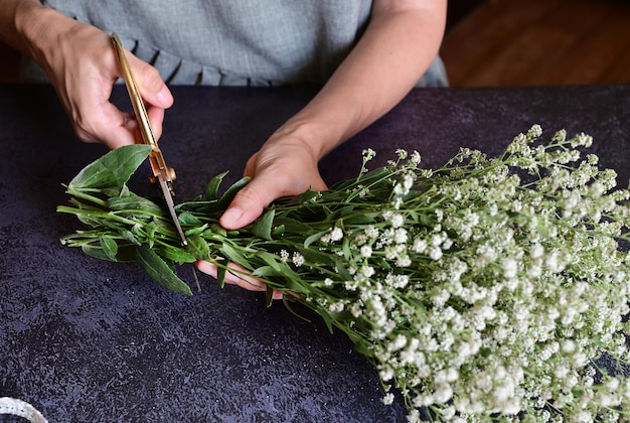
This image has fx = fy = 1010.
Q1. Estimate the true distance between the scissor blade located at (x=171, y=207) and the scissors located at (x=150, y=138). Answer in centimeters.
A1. Around 5.4 centimeters.

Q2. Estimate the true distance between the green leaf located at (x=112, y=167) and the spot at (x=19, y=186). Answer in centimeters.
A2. Around 18.4 centimeters.

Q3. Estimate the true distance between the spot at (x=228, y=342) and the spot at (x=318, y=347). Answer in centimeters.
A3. Around 6.9 centimeters.

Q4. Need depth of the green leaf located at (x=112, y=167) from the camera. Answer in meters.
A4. Around 0.756 meters.

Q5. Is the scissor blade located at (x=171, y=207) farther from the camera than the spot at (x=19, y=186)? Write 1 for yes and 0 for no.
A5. 0

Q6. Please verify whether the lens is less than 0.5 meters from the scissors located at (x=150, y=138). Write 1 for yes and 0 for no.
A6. 0

